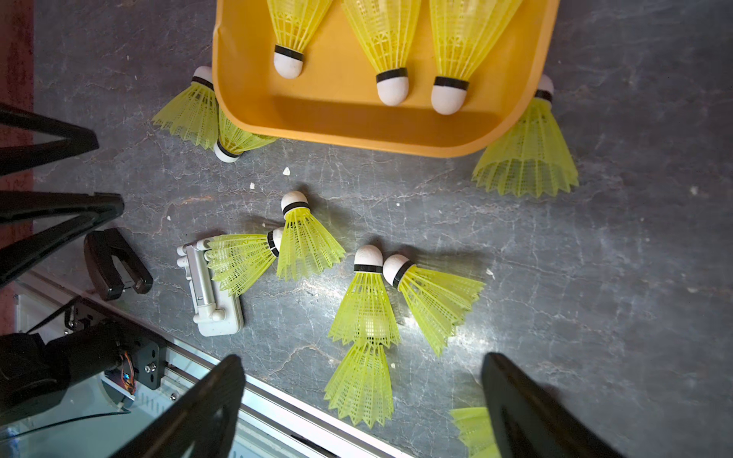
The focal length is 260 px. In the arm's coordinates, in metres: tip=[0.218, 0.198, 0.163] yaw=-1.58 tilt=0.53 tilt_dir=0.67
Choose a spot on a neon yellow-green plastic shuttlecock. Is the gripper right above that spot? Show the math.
Neon yellow-green plastic shuttlecock: pixel (360, 385)
Where the gripper would land: (415, 283)
Offset right in the image ≈ -0.043 m
Offset up in the image ≈ -0.085 m
Image right, in the arm's axes = (cos(yaw), sin(yaw)) = (cos(-1.58), sin(-1.58)) = (-0.009, -1.000)
Image up, in the arm's axes = (-sin(yaw), cos(yaw)) = (1.000, -0.009)
Move = offset right × image right + offset up × image up = -0.043 × (-0.009, -1.000) + (-0.085) × (1.000, -0.009) = (-0.085, 0.044) m
Goal = tip + move = (0.218, 0.198) + (-0.085, 0.044) = (0.133, 0.242) m
Distance to move = √((-0.085)² + 0.044²) = 0.096 m
Lined up (within 0.02 m)? 0.096 ≥ 0.02, so no
